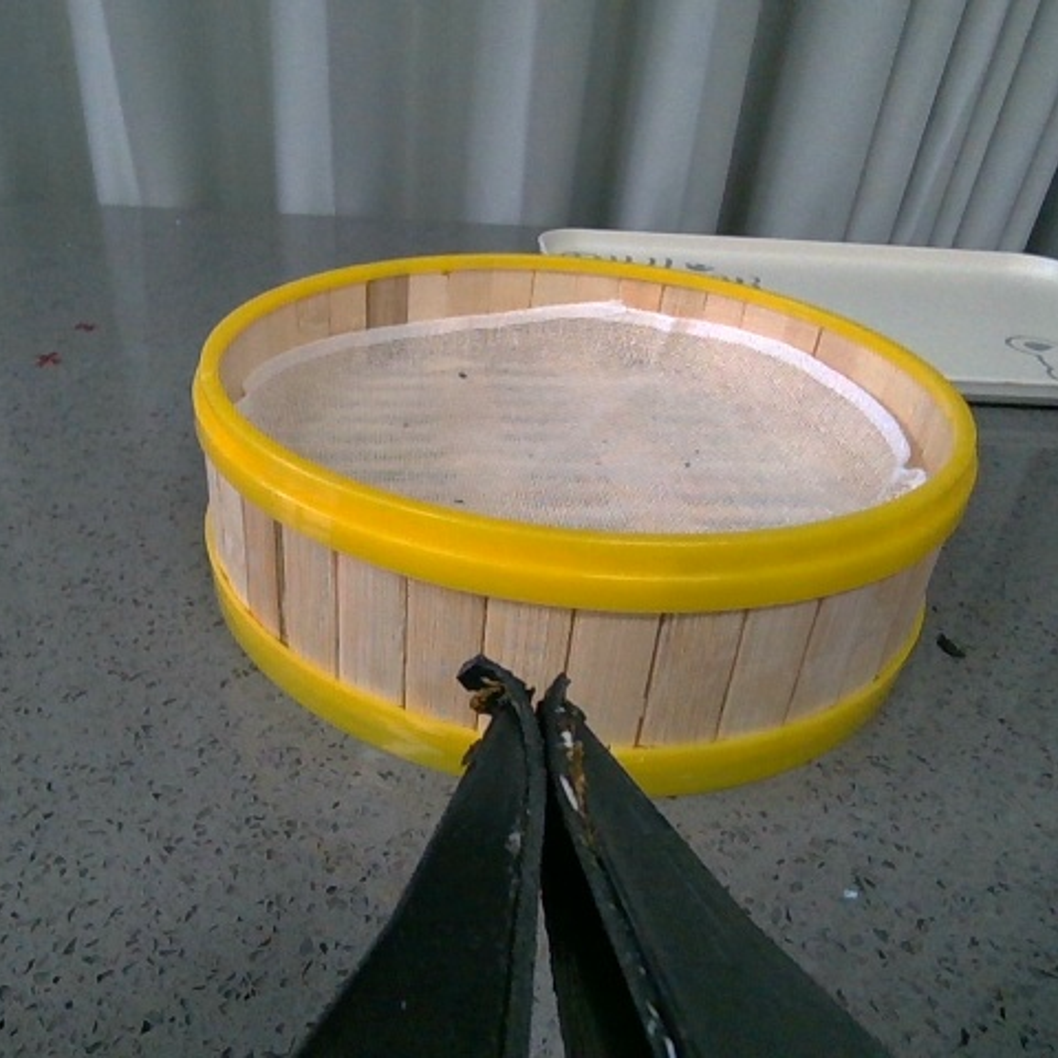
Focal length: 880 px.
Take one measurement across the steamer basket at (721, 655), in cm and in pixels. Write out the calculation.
Real size ≈ 17.3 cm
Opposite edges: (207, 478), (932, 563)
Apparent size = √((932 - 207)² + (563 - 478)²) = 730 px
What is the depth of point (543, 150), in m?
0.686
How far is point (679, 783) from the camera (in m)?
0.199
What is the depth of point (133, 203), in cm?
70.6
